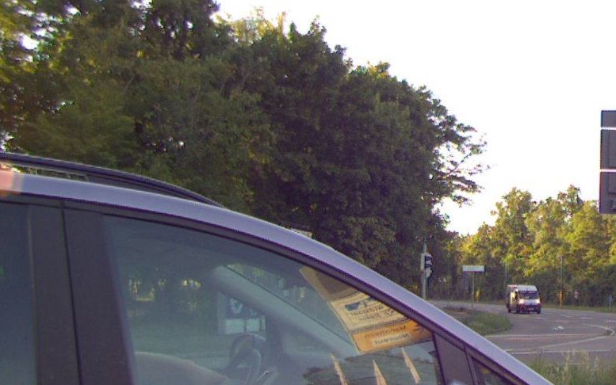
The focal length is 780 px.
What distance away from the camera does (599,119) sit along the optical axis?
30.8 m

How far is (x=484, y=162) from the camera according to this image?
67.5 meters

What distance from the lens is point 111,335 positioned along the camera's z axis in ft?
6.16

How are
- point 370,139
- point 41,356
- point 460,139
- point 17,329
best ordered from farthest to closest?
point 460,139, point 370,139, point 41,356, point 17,329

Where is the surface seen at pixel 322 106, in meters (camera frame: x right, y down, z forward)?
(0.85, -3.91, 38.60)

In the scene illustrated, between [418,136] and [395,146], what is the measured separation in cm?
1360

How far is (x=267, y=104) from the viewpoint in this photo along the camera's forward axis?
120 ft

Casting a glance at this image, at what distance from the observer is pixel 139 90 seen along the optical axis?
3139 centimetres

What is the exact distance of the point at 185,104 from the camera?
1087 inches

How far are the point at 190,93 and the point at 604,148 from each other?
16108 millimetres

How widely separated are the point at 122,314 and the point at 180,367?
1101 millimetres

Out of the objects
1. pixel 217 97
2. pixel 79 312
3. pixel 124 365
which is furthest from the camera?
pixel 217 97

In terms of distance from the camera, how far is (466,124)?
66.5 meters

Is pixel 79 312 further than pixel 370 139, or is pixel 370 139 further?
pixel 370 139

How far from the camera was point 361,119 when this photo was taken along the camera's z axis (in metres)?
38.0

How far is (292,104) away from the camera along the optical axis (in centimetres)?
3731

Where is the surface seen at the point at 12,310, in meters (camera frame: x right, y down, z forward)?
(-0.60, 0.24, 1.75)

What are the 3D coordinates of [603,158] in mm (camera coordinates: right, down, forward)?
(12042, -1424, 30576)

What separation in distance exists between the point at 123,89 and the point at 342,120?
10.7 metres

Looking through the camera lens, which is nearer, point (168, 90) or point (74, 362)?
point (74, 362)

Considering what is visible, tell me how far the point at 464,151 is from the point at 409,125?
18062mm

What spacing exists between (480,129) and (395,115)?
19.7 meters

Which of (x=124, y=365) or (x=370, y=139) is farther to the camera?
(x=370, y=139)
